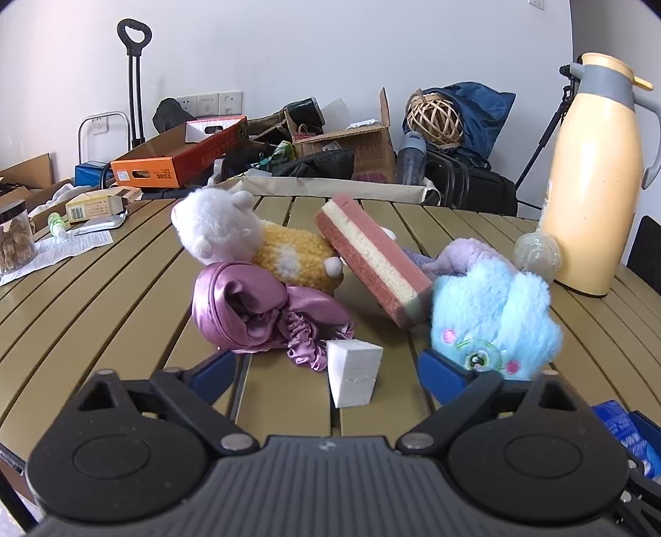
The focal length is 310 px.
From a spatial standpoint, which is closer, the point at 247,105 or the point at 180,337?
the point at 180,337

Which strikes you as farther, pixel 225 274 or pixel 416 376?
pixel 416 376

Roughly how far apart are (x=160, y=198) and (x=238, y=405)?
0.57m

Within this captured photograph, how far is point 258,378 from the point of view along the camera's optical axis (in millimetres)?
188

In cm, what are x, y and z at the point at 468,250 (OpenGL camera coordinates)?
(10.1, 1.9, -20.8)

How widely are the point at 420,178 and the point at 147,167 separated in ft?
2.04

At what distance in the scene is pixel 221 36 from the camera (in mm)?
809

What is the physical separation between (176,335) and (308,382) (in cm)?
11.3

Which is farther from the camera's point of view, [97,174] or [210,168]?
[97,174]

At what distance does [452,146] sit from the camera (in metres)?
0.87

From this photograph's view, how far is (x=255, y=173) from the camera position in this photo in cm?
60.9

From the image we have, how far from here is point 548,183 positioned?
1.070 ft

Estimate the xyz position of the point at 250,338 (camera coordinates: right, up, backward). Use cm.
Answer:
(-4.7, -3.7, -17.8)

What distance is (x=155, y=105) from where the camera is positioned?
90.5 centimetres

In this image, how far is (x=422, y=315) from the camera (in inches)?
7.64

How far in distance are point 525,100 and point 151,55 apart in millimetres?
1487

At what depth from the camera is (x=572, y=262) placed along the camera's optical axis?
29.5 cm

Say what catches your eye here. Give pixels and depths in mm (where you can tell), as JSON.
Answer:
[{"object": "pack", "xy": [624, 430]}, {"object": "purple satin cloth", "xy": [256, 310], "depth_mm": 172}, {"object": "slatted table", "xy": [103, 306], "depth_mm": 239}, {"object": "blue plush", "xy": [492, 314], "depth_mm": 166}, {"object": "pink sponge", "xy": [372, 264], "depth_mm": 198}, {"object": "small white foam block", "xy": [354, 373], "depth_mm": 161}]
